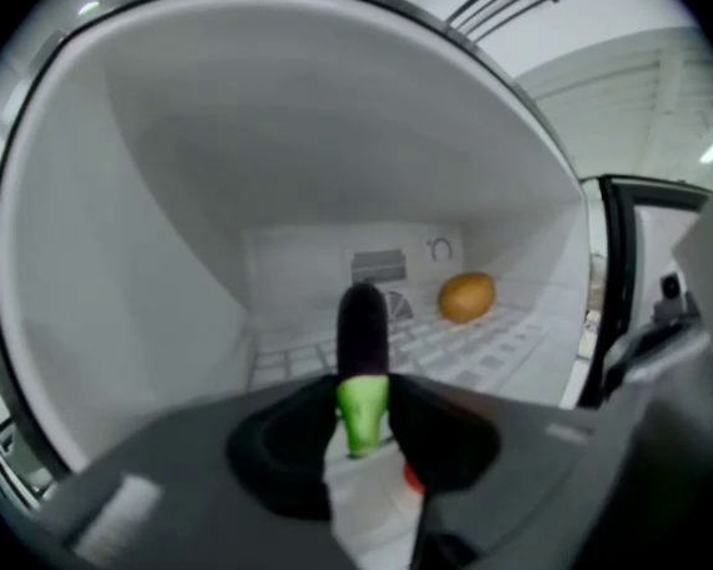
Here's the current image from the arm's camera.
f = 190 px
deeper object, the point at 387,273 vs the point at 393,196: The point at 387,273
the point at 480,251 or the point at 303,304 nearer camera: The point at 303,304
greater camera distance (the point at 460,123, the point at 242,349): The point at 242,349
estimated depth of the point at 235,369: 122 mm
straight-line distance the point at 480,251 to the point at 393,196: 220 mm
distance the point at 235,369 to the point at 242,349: 29 mm
